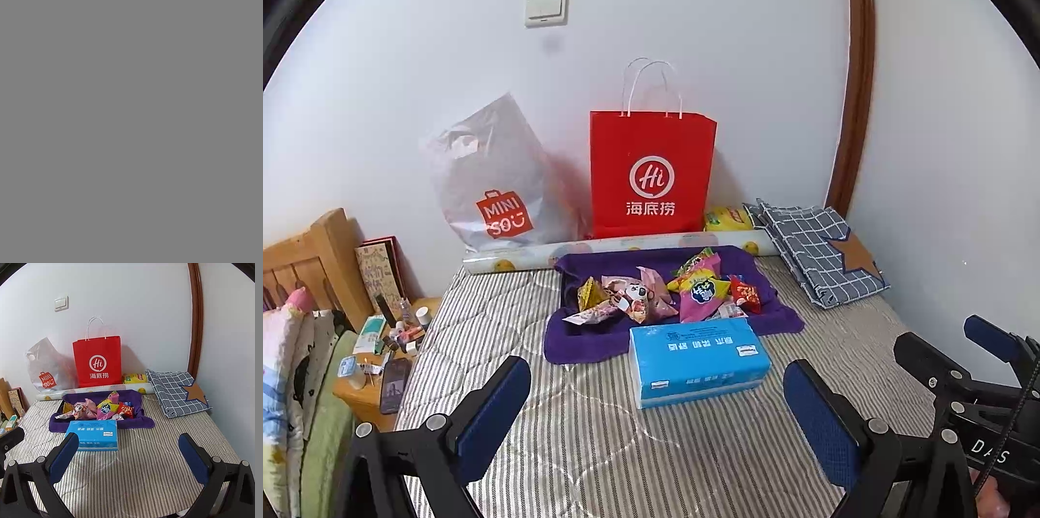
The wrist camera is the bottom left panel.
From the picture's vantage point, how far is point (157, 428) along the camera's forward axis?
403mm

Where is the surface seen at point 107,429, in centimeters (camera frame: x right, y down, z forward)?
(-5.5, 11.0, 32.6)

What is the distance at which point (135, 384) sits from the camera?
600 mm

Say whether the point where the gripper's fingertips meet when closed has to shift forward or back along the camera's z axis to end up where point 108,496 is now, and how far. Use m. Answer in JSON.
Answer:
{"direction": "forward", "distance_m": 0.072}

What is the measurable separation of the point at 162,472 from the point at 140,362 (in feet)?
1.942

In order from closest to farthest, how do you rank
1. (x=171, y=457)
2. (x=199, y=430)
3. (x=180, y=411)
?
1. (x=171, y=457)
2. (x=199, y=430)
3. (x=180, y=411)

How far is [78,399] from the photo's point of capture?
540 mm

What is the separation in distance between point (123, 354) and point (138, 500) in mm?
669

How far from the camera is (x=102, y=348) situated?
521mm

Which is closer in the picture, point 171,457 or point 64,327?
point 171,457

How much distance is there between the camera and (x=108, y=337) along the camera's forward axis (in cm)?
57.4

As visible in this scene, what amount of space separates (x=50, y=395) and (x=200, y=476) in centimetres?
65.6

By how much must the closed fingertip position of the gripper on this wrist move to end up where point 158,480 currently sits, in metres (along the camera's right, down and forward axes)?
(0.076, 0.182, 0.111)

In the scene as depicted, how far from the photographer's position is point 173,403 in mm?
481

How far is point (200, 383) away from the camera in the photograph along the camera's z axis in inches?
26.05

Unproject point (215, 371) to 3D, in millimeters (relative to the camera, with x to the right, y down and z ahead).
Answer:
(467, -110, 515)

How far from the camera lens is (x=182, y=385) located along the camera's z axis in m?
0.592

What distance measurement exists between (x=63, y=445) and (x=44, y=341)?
560 millimetres

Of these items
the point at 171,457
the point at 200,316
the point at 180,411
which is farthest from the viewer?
the point at 200,316

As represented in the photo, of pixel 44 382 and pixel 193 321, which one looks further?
pixel 193 321

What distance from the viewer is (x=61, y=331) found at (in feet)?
1.833

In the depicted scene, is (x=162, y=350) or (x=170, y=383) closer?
(x=170, y=383)

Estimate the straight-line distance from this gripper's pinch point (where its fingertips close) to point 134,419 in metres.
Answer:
0.273

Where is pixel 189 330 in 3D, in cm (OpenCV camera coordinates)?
(38.7, -38.5, 62.4)

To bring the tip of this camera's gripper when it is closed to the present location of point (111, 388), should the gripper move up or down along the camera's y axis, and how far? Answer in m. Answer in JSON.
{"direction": "up", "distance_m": 0.054}

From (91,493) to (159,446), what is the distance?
243mm

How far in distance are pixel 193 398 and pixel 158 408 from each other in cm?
18.5
